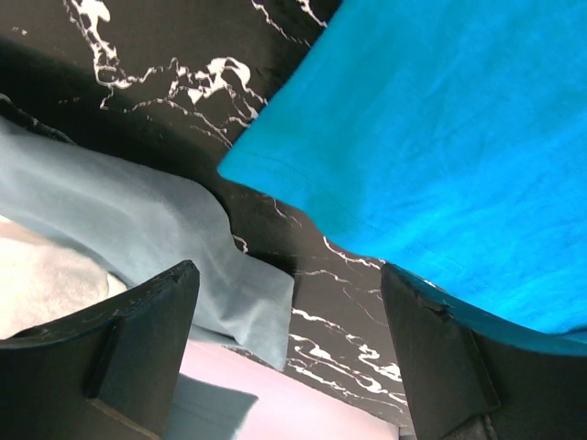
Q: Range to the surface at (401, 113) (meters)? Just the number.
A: 0.135
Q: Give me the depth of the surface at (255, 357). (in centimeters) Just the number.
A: 33.7
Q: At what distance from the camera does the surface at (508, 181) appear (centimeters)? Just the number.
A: 14.8
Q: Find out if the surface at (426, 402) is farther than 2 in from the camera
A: Yes.
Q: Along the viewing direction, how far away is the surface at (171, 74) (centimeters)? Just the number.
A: 14.7
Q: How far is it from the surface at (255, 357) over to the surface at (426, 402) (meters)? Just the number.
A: 0.261
